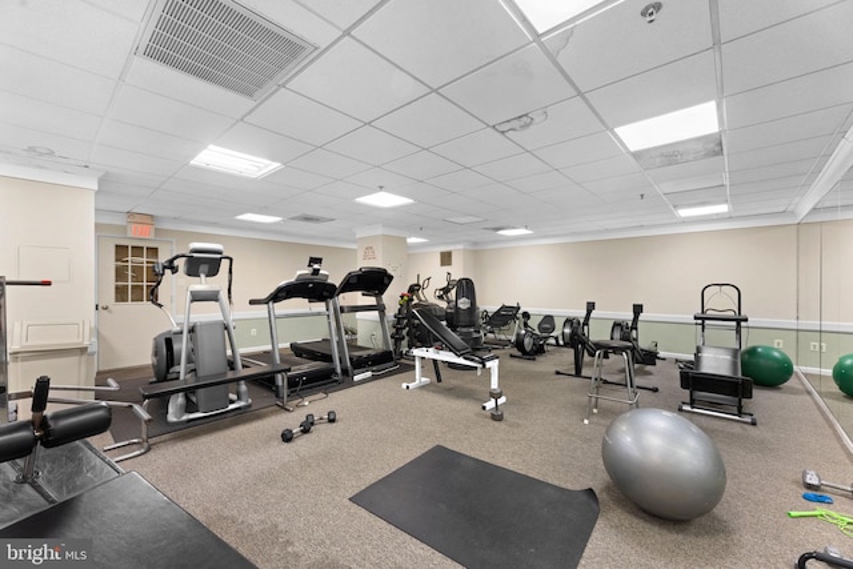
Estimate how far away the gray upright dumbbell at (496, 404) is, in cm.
354.0
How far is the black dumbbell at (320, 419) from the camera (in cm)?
339.3
